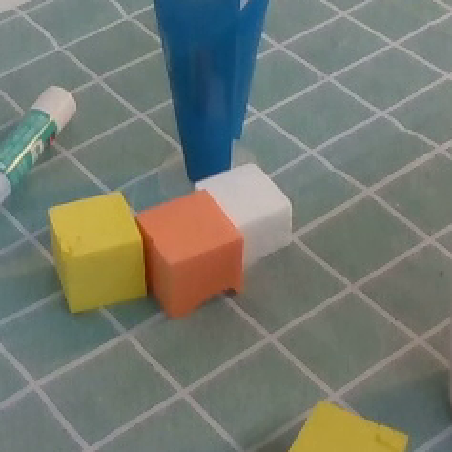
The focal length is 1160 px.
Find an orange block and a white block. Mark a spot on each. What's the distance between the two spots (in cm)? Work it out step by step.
Orange block: pixel (193, 243), depth ≈ 48.6 cm
White block: pixel (243, 191), depth ≈ 51.7 cm
Difference in the image plane ≈ 3.4 cm
Depth difference = 51.7 - 48.6 = 3.1 cm
Straight-line distance = √(difference in the image plane² + depth difference²) = √(3.4² + 3.1²) = 4.6 cm
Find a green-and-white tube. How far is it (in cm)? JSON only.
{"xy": [48, 115], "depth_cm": 58.6}
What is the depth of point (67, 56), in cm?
64.9
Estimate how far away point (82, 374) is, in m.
0.487
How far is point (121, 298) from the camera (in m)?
0.511
